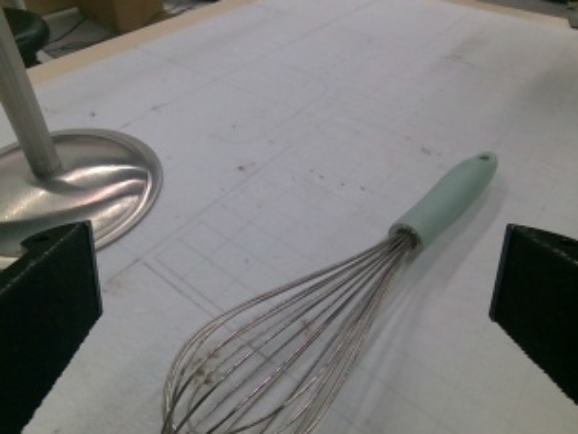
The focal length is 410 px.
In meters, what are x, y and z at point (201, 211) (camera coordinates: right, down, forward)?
(-0.058, -0.004, 0.269)

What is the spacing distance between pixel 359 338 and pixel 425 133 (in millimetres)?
208

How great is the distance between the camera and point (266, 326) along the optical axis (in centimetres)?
21.1

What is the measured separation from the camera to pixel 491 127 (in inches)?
14.38

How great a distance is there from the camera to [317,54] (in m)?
0.461

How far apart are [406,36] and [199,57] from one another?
0.829 ft

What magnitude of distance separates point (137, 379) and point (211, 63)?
346 mm

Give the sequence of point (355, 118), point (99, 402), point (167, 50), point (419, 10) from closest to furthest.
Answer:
point (99, 402) → point (355, 118) → point (167, 50) → point (419, 10)

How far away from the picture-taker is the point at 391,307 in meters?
0.225

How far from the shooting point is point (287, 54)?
45.8 centimetres

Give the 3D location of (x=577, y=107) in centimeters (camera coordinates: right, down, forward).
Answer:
(26.4, -10.1, 40.0)

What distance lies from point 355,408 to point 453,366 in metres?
0.054

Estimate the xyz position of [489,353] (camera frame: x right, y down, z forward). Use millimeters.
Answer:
(98, 67, 210)

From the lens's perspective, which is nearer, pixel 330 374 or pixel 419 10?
pixel 330 374

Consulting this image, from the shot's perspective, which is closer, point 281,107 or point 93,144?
point 93,144

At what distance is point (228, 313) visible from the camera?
21.5 centimetres

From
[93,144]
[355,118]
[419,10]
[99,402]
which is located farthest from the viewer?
[419,10]

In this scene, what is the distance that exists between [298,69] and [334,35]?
109 mm

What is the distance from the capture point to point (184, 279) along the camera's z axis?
22.9 centimetres

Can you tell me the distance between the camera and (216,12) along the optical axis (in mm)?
552

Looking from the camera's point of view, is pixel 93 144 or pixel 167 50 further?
pixel 167 50

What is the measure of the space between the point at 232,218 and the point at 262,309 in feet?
0.235

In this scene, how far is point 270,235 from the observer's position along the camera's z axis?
0.257 m
